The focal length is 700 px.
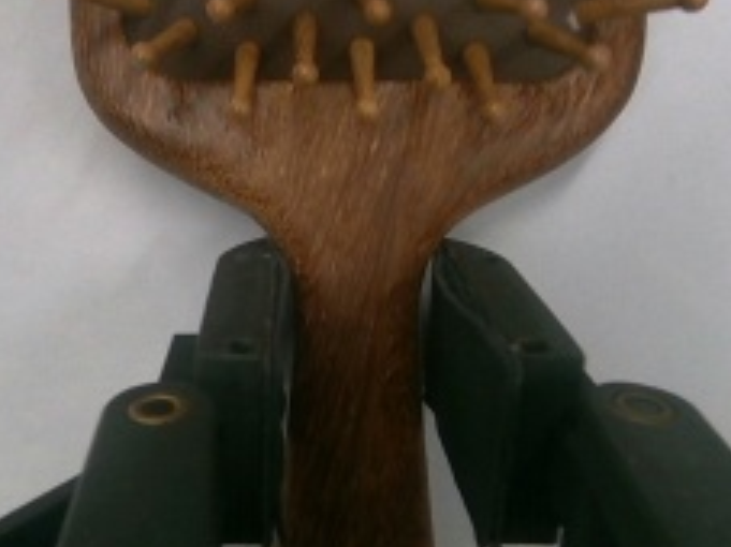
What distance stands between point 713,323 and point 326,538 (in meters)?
0.073

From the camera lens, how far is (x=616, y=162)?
11.8cm

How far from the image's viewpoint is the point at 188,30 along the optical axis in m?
0.079

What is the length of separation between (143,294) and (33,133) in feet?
0.104

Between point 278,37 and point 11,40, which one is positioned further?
point 11,40

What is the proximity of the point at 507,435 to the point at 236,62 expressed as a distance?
5.2 cm

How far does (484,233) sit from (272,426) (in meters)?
0.055

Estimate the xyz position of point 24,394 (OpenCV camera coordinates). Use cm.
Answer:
(-5.4, 1.9, 10.6)

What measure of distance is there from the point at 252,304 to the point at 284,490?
0.025 m

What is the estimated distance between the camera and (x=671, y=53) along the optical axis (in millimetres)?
120

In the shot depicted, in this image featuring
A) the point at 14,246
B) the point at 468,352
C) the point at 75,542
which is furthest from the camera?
the point at 14,246

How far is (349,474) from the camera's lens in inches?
3.36

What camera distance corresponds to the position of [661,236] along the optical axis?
4.67 inches

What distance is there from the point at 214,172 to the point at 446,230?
3.0 cm

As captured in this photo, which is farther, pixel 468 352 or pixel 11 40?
pixel 11 40

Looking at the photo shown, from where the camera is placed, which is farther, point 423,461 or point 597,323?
point 597,323

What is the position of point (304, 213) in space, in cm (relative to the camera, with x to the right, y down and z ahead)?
(-0.8, -0.7, 8.6)

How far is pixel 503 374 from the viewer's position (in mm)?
73

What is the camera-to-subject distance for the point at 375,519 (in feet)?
0.278

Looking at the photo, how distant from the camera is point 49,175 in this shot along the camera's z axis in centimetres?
10.7

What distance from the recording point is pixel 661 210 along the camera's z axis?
0.390 ft

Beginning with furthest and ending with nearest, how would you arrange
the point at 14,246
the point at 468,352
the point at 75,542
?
the point at 14,246, the point at 468,352, the point at 75,542

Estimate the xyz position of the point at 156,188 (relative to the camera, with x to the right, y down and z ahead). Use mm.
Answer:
(-34, -14, 109)
